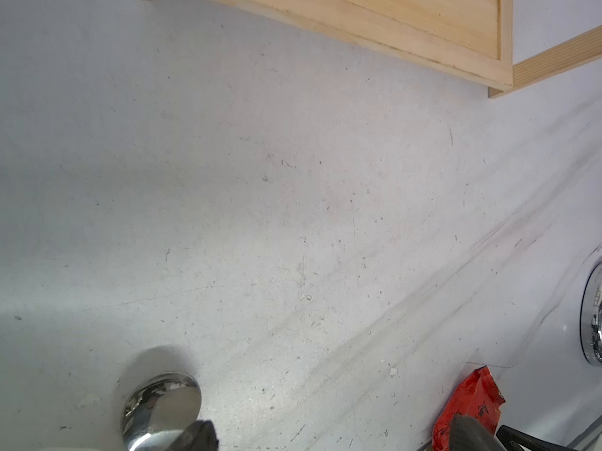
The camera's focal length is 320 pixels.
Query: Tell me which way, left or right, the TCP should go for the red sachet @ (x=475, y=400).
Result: Right
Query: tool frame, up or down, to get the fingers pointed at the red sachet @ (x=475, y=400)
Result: Down
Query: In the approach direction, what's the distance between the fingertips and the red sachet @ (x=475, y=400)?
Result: Approximately 139 mm
